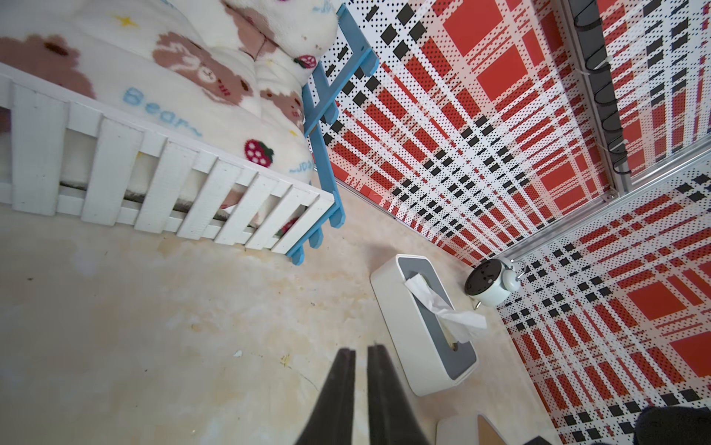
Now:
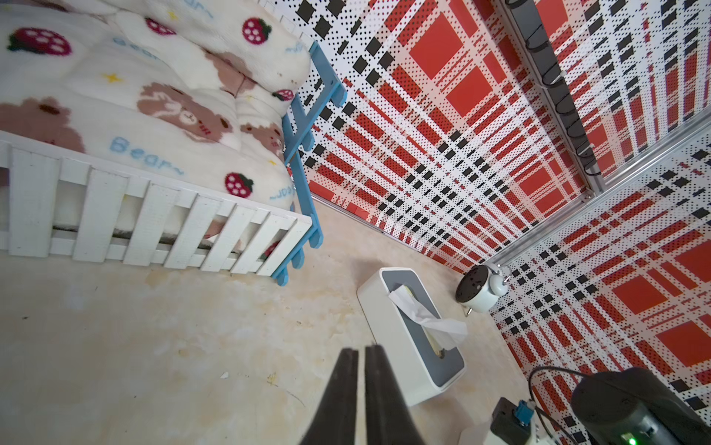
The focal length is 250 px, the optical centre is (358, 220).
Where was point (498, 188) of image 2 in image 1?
[518, 181]
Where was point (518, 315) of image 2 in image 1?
[525, 312]
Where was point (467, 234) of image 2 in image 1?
[480, 227]
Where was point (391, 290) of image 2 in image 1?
[408, 278]
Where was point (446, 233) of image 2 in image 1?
[458, 223]
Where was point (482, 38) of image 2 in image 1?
[524, 13]
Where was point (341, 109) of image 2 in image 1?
[364, 83]
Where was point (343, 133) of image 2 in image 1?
[363, 110]
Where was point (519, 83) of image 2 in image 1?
[557, 67]
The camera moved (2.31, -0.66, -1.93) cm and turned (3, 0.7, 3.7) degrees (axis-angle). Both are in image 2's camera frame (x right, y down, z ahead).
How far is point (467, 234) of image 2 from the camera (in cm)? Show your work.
Same point in image 1: (480, 227)
Lens distortion: small
Corrected for the turn = (480, 227) rotated by (-3, -0.7, -3.7) degrees = (477, 232)
Parallax in x = 477 - 467 = 10 px
Pixels from centre = 477 - 358 = 119 px
Depth = (focal length × move right - pixels from centre × move ahead) / parallax = (250 × 2.31 - 119 × (-1.93)) / 10 = (577.5 - (-229.67)) / 10 = 807.17 / 10 = 80.7 cm
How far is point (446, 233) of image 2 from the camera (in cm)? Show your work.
Same point in image 1: (458, 223)
Lens distortion: small
Corrected for the turn = (458, 223) rotated by (-3, -0.7, -3.7) degrees = (455, 230)
Parallax in x = 455 - 446 = 9 px, too small to triangulate
Depth ≈ 77.7 cm
